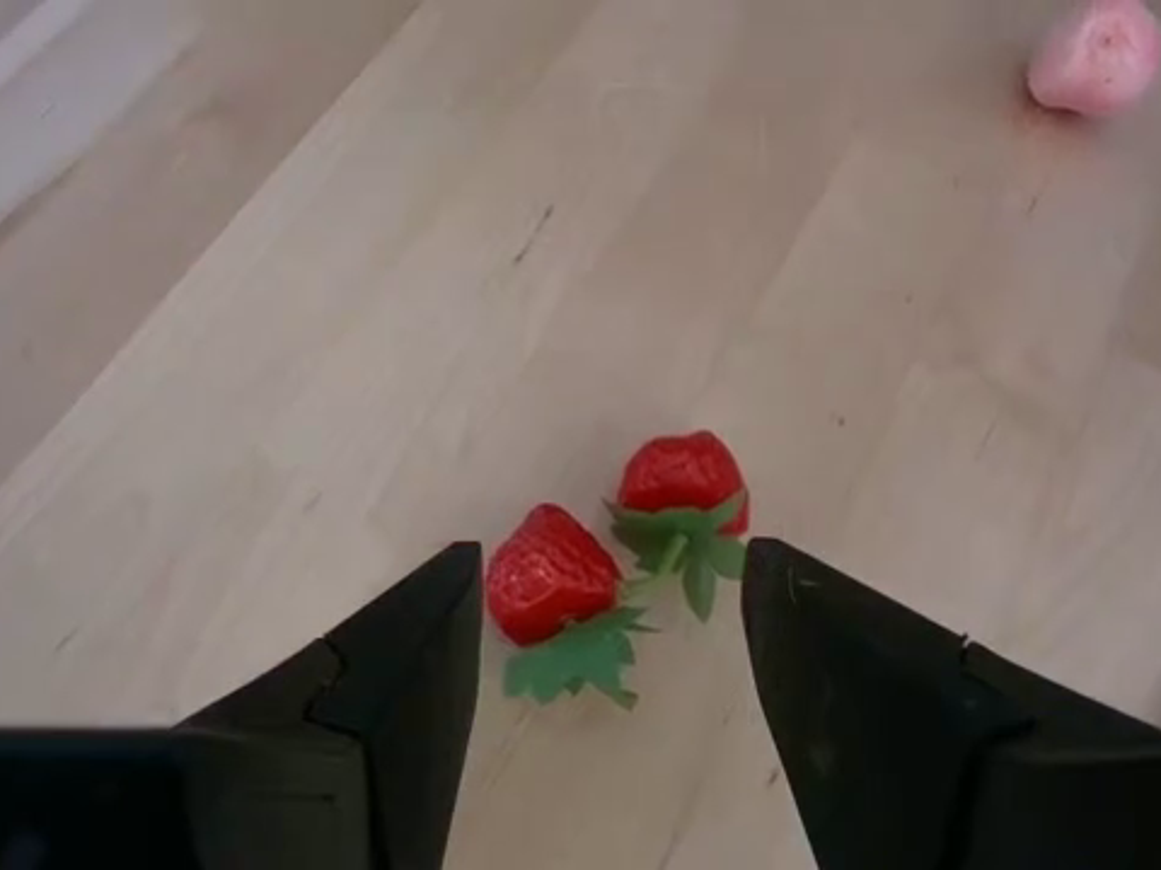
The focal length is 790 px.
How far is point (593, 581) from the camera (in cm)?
17.3
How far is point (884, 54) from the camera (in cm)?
25.6
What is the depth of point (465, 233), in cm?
22.3
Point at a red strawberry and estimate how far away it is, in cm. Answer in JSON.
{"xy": [685, 506], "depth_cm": 18.0}
